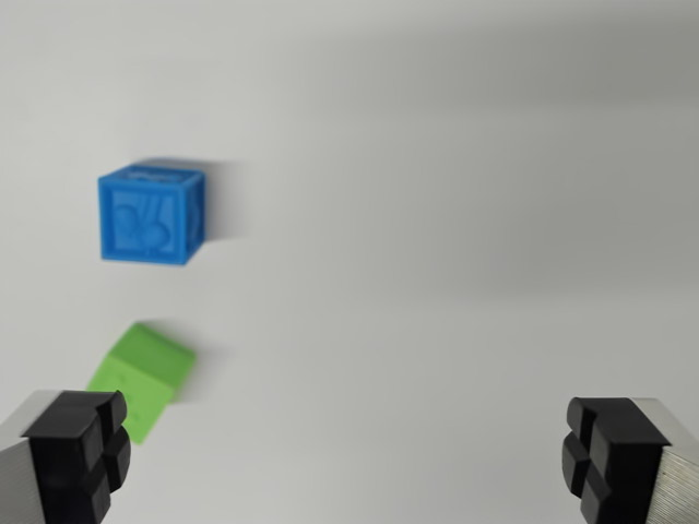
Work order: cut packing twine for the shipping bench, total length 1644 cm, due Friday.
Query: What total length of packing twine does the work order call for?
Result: 1644 cm
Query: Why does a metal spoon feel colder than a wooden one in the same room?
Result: Metal conducts heat away from your hand faster than wood does.
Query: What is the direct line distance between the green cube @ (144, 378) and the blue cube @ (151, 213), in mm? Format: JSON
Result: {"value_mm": 118}
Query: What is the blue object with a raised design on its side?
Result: It is a toy block shaped like a cube.
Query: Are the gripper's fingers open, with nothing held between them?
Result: Yes, the two fingers are apart and nothing is held between them.
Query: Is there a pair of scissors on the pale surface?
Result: No, there isn't.
